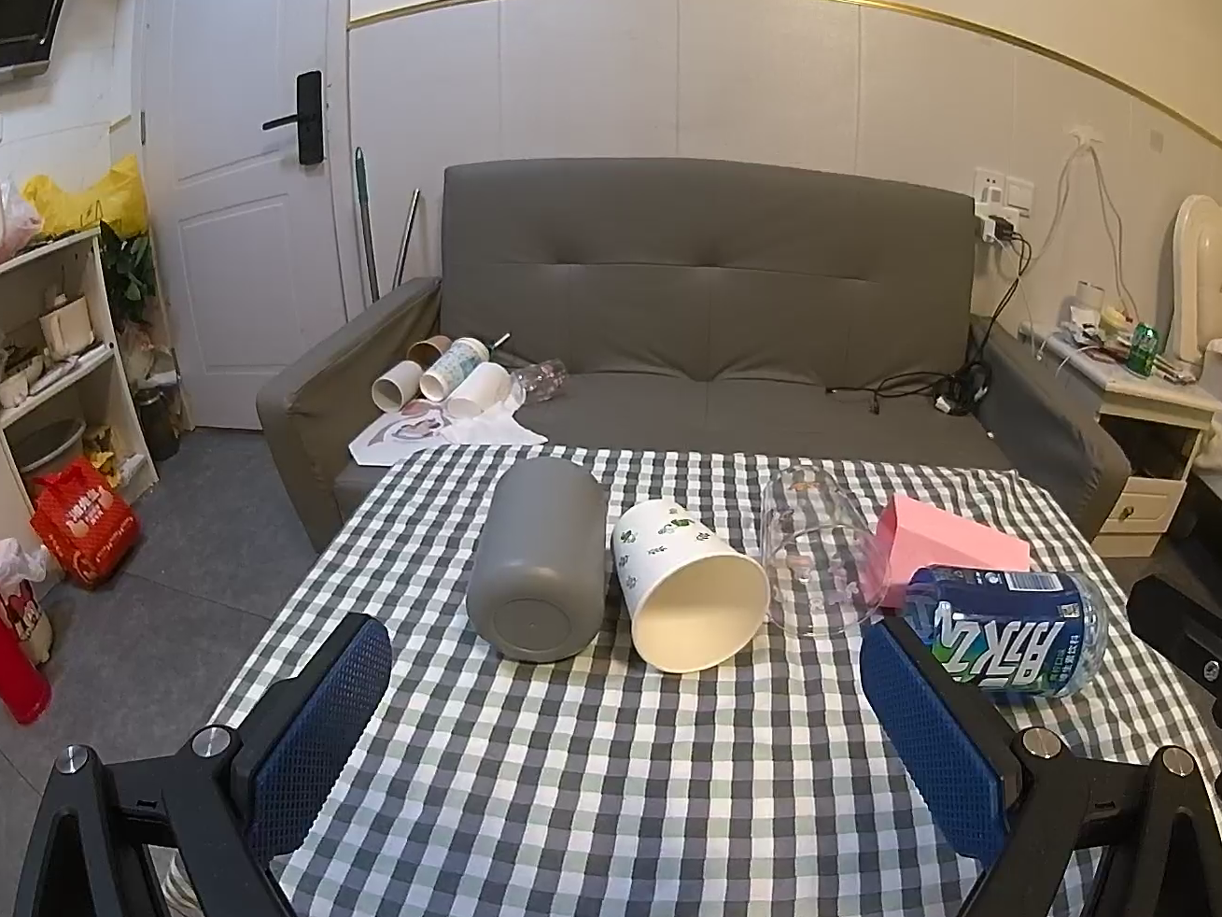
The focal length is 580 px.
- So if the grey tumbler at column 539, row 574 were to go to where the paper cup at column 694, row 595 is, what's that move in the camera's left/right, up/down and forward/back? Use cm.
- 7.4 cm to the right, 1.4 cm down, 1.7 cm forward
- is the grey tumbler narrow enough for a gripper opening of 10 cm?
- yes
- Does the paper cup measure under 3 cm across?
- no
